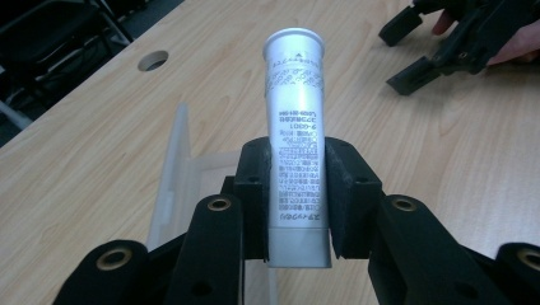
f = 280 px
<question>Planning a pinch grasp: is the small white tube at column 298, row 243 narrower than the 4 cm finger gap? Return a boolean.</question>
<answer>True</answer>
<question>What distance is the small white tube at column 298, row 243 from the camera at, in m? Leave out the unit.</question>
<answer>0.089</answer>
